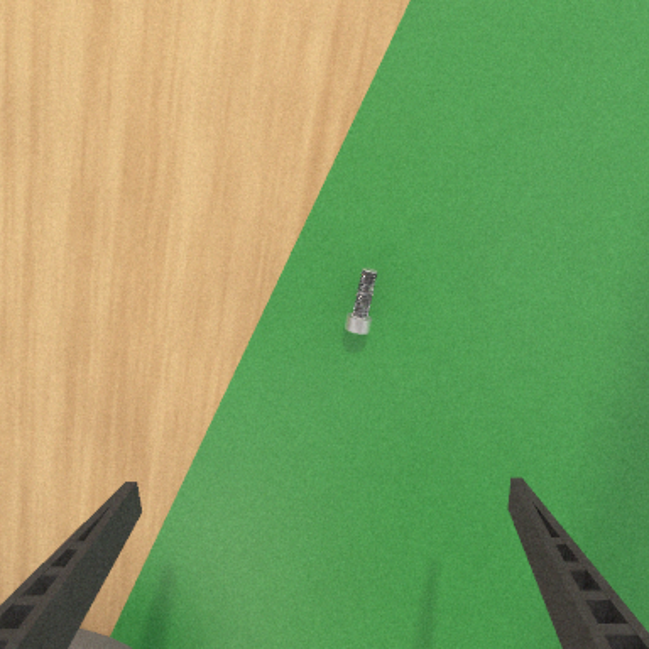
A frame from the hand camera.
How far away along the pointing direction is the bolt near [362, 305] from the gripper fingertips?
5.5 cm

How far apart are the fingertips and pixel [521, 308]?
9.8 cm

what's the forward distance to pixel [327, 156] from the fingertips along the gripper's pointing direction
6.6 cm

I need to center on the bolt near [362, 305]. Shift left or right?
right

Which way, up or down in the wrist camera picture, should the jaws move so they point straight at the bolt near [362, 305]?
up

